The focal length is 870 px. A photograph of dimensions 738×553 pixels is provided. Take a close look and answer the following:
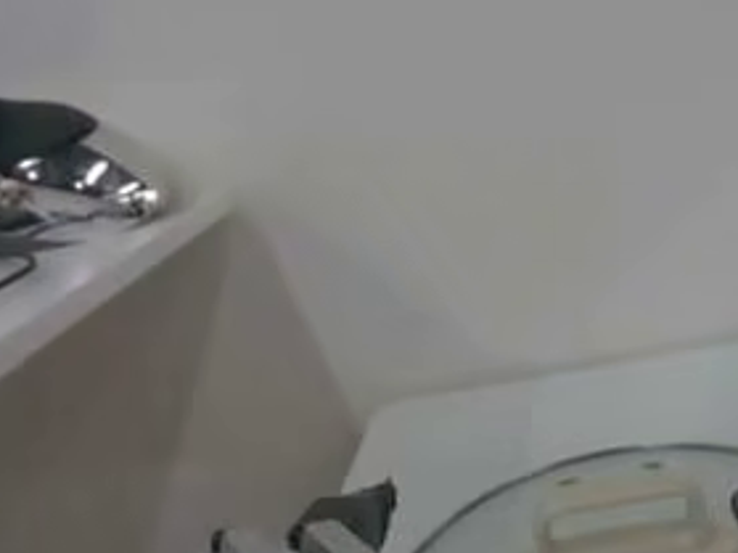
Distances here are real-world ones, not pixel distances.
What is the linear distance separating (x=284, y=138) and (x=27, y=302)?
0.255 metres

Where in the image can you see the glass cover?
(482, 527)

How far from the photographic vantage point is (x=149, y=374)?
2.652 ft

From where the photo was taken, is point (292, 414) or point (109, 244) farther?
point (292, 414)

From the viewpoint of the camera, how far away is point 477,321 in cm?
71.8

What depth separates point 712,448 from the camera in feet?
1.735

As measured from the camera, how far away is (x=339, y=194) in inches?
27.96

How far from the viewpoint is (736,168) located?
0.625 meters

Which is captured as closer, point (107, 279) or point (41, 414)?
point (107, 279)

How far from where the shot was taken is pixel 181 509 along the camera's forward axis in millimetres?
853

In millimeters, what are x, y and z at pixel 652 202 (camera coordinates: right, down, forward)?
(219, -57, 649)

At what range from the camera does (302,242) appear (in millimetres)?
731

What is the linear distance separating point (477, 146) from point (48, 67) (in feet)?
1.110

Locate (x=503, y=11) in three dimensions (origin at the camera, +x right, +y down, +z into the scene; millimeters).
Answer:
(100, -193, 631)

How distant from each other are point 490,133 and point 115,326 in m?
0.368

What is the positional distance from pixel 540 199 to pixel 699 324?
16.5cm

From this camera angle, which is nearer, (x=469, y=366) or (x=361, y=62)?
(x=361, y=62)

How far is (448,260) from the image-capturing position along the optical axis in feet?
2.316
